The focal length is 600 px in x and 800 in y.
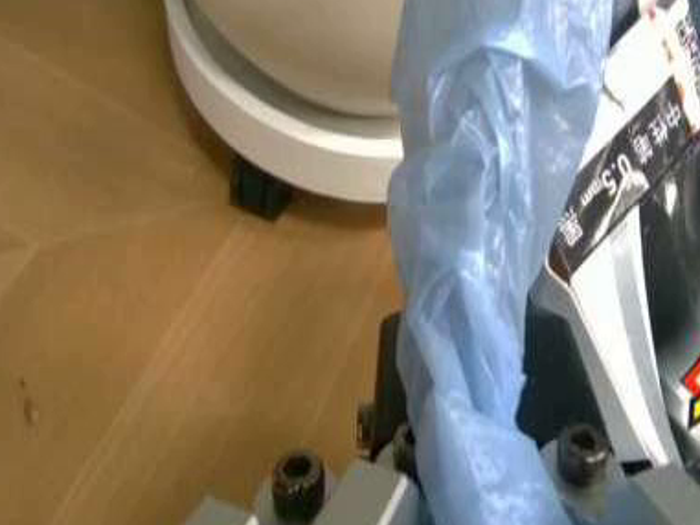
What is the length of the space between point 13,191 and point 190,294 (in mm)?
192

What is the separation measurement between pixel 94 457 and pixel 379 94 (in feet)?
1.028

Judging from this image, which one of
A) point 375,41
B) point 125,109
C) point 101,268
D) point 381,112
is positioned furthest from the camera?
point 125,109

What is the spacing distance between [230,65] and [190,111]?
143 mm

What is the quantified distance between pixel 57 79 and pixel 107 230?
0.167m

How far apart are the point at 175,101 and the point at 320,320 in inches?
10.10

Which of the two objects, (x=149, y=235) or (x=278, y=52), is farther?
(x=149, y=235)

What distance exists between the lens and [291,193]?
0.616 meters

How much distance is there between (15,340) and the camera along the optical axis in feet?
1.781

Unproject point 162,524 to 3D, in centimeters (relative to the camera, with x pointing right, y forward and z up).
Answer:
(-14.3, 47.7, -15.2)

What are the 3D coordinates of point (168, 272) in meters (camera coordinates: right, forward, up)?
(-0.165, 0.577, -0.008)

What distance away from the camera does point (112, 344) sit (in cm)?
54.4

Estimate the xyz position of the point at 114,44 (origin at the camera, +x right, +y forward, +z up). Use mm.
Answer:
(-256, 705, 179)

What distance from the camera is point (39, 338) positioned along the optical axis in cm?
54.4

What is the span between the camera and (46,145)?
0.637 m

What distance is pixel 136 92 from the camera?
675mm

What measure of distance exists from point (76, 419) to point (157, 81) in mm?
297

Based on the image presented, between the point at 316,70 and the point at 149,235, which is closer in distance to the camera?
the point at 316,70

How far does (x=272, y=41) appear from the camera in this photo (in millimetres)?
469

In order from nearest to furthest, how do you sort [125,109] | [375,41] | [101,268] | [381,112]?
[375,41] < [381,112] < [101,268] < [125,109]

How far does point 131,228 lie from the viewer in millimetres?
597

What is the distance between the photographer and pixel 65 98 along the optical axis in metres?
0.667

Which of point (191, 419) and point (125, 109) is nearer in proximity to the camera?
point (191, 419)
